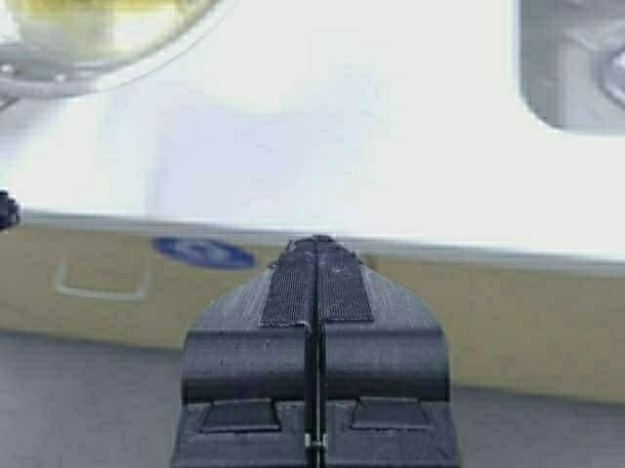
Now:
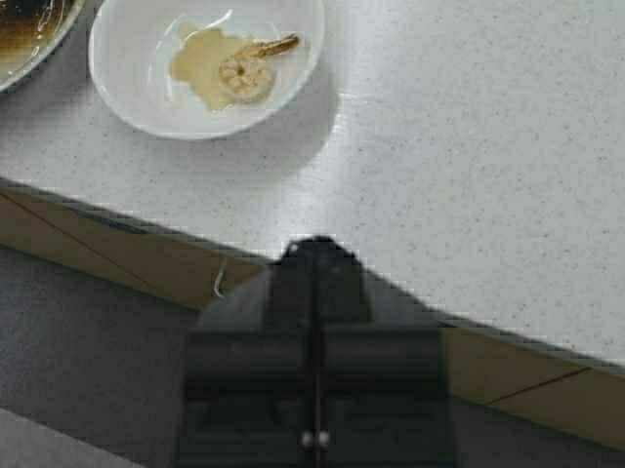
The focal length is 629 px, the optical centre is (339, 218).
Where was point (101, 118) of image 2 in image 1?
out of view
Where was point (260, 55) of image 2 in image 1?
out of view
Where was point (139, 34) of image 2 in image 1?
out of view
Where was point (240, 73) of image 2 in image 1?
out of view
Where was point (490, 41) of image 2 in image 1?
out of view
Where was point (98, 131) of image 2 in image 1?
out of view
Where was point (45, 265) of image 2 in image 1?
out of view
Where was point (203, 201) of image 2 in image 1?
out of view
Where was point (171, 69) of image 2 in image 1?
out of view
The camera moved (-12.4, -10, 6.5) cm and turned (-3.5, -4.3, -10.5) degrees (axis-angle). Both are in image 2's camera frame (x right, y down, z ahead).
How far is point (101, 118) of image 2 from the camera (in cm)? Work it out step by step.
Match in image 1: out of view, so can't triangulate
Depth by eye ≈ 41.0 cm
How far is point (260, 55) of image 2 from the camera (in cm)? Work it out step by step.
Match in image 1: out of view, so can't triangulate
Depth by eye ≈ 39.4 cm
